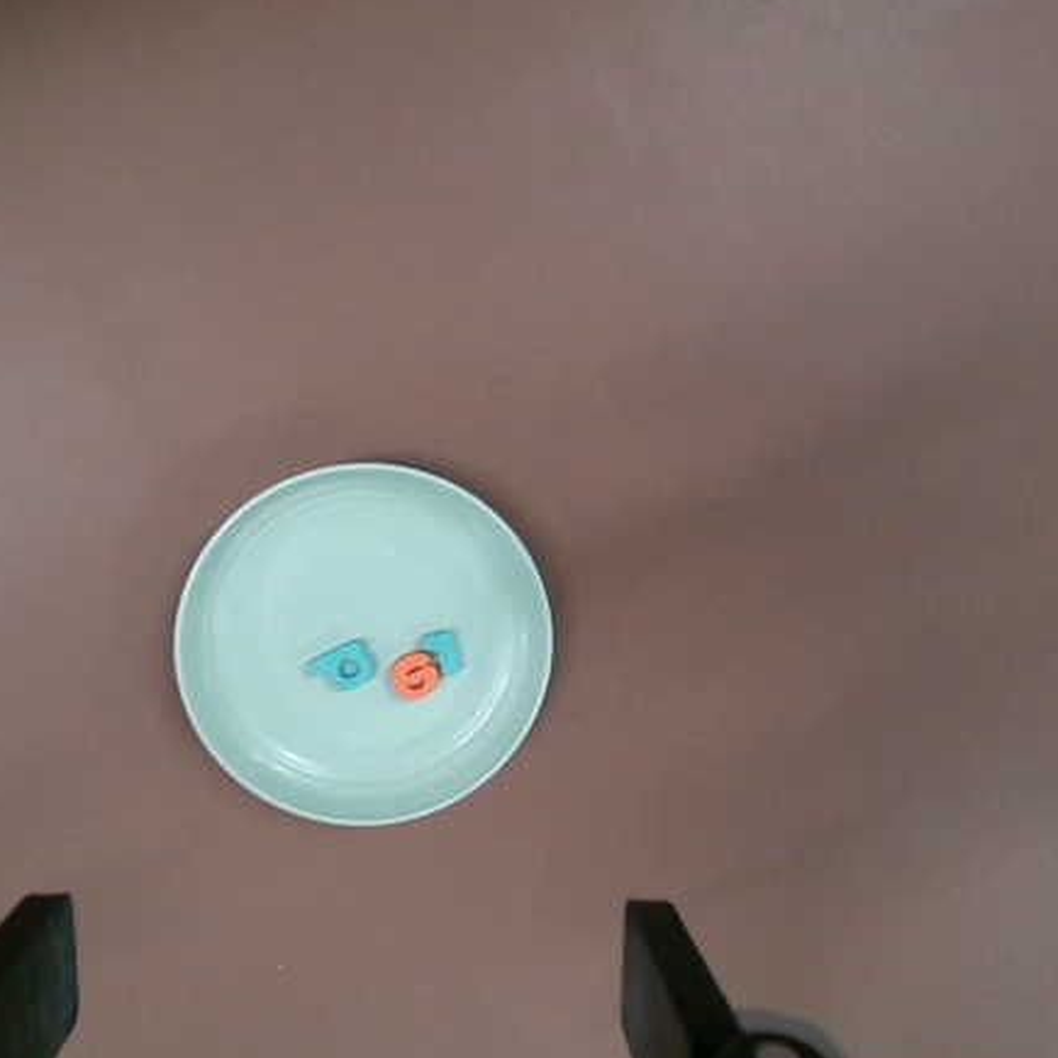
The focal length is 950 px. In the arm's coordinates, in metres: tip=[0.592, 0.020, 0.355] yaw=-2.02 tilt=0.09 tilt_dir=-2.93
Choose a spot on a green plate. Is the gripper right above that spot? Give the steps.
Green plate: pixel (362, 617)
Where the gripper would land: (359, 571)
Gap right in the picture ≈ 0.001 m
Gap up in the picture ≈ -0.026 m
Picture right, in the arm's axes = (cos(yaw), sin(yaw)) = (cos(-2.02), sin(-2.02)) = (-0.434, -0.901)
Picture up, in the arm's axes = (-sin(yaw), cos(yaw)) = (0.901, -0.434)
Move = gap right · picture right + gap up · picture up = 0.001 · (-0.434, -0.901) + (-0.026) · (0.901, -0.434) = (-0.024, 0.010) m
Goal = tip + move = (0.592, 0.020) + (-0.024, 0.010) = (0.568, 0.030) m
Distance to move = √((-0.024)² + 0.010²) = 0.026 m
Lined up (within 0.02 m)? 0.026 ≥ 0.02, so no
